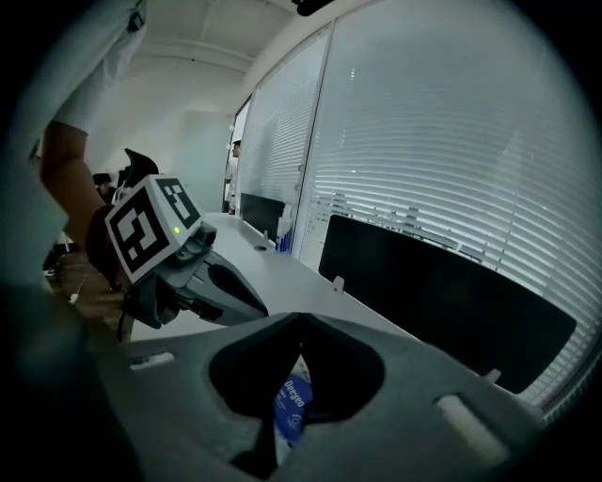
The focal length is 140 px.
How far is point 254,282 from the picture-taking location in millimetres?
446

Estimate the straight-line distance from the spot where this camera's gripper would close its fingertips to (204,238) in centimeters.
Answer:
11.9

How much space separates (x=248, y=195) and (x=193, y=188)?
161.2cm

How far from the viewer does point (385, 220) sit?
1.193 feet

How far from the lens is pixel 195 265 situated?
0.404 feet

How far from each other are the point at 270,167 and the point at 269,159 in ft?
0.201

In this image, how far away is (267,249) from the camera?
736 mm

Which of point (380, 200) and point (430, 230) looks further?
point (380, 200)

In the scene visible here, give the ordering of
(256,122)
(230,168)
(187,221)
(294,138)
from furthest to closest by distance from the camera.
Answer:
(230,168) > (256,122) > (294,138) > (187,221)

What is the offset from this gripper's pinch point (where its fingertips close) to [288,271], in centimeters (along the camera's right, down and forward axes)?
(-4.2, 7.7, 44.9)

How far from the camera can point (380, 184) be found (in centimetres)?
36.5

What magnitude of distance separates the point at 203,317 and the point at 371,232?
1.314ft

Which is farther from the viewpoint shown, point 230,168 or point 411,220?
point 230,168

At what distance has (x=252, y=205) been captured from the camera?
3.380 ft

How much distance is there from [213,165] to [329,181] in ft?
7.529

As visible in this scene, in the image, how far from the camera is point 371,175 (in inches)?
15.12

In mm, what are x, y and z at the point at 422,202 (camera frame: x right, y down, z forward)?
(301, -89, 281)

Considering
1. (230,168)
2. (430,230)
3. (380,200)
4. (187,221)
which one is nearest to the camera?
(187,221)

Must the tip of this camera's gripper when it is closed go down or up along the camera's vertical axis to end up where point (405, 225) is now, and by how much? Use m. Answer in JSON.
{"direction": "up", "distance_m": 0.088}

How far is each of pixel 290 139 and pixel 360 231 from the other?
639mm

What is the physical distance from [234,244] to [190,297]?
2.205 feet

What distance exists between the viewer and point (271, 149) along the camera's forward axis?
84.7cm

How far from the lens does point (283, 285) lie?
0.461 metres

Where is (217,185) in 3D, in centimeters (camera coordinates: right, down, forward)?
(-136.8, -87.6, 207.0)

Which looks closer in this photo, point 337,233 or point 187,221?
point 187,221

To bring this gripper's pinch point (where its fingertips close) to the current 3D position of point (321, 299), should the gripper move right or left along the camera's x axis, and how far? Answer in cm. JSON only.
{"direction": "right", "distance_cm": 7.1}

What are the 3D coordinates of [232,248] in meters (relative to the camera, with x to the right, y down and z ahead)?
(-0.342, 0.046, 0.675)
